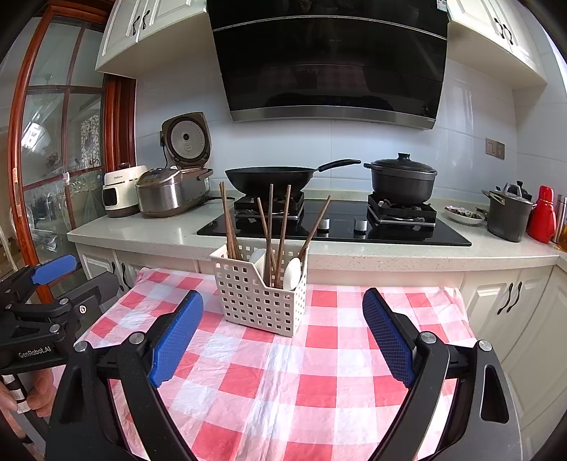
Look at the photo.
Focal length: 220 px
Work out how far pixel x=426, y=93 is from the camera's viewpoint. Roughly is fine. Answer: About 63 centimeters.
Which is farther from the spot the photo was taken from, pixel x=324, y=364 or pixel x=109, y=128? Answer: Pixel x=109, y=128.
Given pixel x=267, y=120 and pixel x=348, y=338, return the one farther from the camera. Answer: Pixel x=267, y=120.
Which one is farther, camera-wise: pixel x=294, y=294 or pixel x=423, y=348? Answer: Pixel x=294, y=294.
